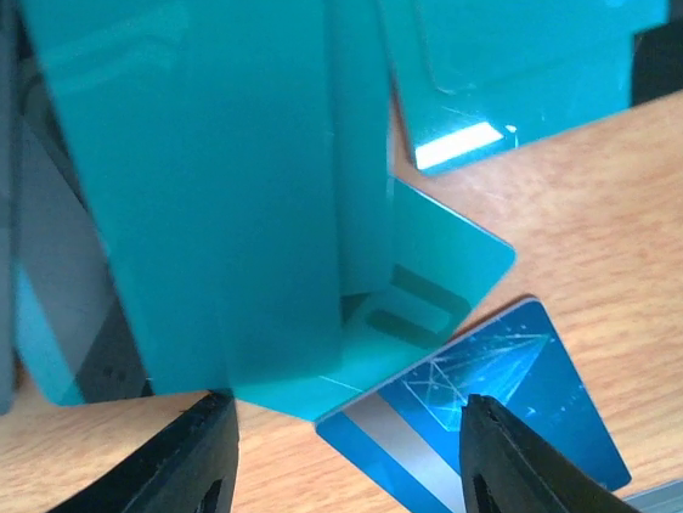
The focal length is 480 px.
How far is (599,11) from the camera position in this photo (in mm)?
66

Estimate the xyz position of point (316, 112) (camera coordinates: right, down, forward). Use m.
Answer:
(-0.003, -0.020, 0.067)

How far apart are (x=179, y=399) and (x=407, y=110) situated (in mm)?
68

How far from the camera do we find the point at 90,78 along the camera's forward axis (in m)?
0.06

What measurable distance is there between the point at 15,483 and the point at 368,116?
102mm

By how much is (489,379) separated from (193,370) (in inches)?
2.42

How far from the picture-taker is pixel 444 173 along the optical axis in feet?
0.25

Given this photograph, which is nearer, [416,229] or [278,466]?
[416,229]

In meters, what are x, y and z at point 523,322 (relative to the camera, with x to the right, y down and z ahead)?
(0.037, 0.013, 0.096)

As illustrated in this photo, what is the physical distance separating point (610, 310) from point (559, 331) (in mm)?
11

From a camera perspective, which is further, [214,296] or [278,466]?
[278,466]

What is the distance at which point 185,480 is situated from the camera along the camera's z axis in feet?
0.24

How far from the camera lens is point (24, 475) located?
3.82 inches

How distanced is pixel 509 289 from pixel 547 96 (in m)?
0.04

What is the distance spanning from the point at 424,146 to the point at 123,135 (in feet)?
0.14

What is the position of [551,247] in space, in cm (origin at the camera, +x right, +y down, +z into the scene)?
(3.9, -0.2, 8.8)

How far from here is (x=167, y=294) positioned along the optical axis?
78 mm

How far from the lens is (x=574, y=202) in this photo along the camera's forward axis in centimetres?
8.3

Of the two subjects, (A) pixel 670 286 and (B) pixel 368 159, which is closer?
(B) pixel 368 159

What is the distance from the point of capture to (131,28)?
5.8 cm

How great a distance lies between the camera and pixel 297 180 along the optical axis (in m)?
0.07
